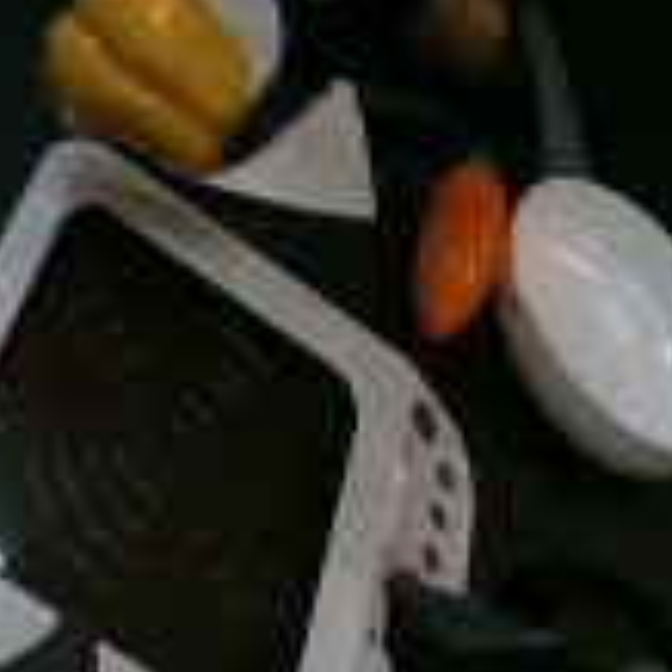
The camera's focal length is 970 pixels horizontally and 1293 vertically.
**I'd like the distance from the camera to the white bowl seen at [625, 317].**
It's 42.6 cm away.

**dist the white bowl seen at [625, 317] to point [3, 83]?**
26.1 cm

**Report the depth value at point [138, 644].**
Point [138, 644] sits about 24.5 cm away.

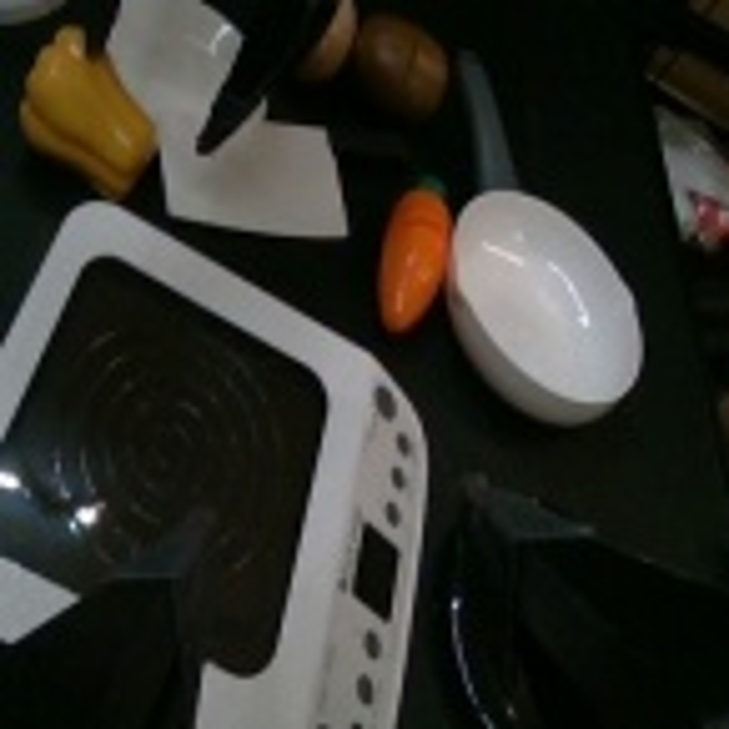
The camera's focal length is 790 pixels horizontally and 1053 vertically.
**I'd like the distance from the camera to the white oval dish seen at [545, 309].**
It's 42.4 cm away.

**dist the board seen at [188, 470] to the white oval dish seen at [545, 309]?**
22.0 cm

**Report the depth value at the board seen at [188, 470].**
The board seen at [188, 470] sits about 28.0 cm away.

